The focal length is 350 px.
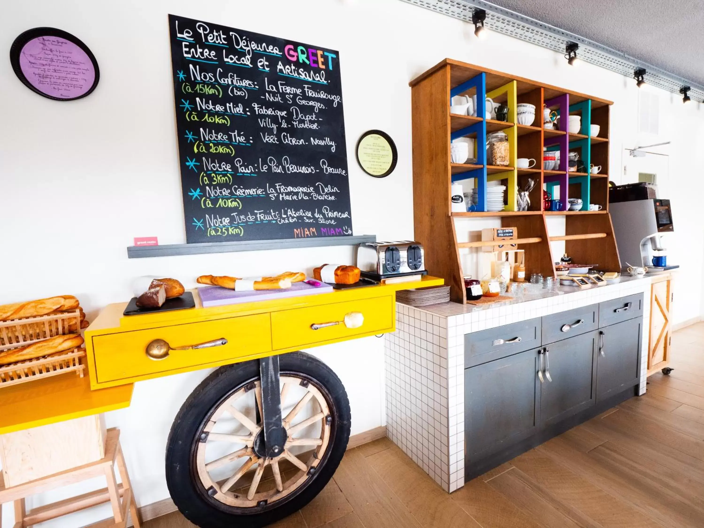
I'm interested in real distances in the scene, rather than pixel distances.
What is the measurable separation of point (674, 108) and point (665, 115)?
22 centimetres

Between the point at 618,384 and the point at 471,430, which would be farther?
the point at 618,384

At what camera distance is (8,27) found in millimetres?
1313

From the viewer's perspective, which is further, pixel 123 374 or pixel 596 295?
pixel 596 295

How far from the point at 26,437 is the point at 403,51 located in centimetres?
251

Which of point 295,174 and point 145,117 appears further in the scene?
point 295,174

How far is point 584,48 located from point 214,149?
3.04 metres

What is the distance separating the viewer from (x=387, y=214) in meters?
2.14

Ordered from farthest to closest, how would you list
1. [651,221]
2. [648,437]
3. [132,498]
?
[651,221] → [648,437] → [132,498]

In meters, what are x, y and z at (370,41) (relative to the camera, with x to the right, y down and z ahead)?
(0.11, -1.27, 2.03)

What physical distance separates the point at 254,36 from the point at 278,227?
92 centimetres

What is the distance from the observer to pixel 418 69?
2186 millimetres

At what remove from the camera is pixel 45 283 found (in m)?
1.42

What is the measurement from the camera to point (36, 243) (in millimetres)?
1402

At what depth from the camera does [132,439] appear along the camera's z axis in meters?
1.60

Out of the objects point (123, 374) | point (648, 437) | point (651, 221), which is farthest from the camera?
point (651, 221)

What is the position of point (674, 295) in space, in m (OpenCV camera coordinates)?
(3.52, 0.34, 3.87)

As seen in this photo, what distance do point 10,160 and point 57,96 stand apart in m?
0.30

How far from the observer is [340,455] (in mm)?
1786

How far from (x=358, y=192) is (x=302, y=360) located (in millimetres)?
981

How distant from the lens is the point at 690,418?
2.33 meters

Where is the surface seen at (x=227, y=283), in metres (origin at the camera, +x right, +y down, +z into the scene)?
(-0.52, 0.08, 1.48)

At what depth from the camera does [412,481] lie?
6.08 ft
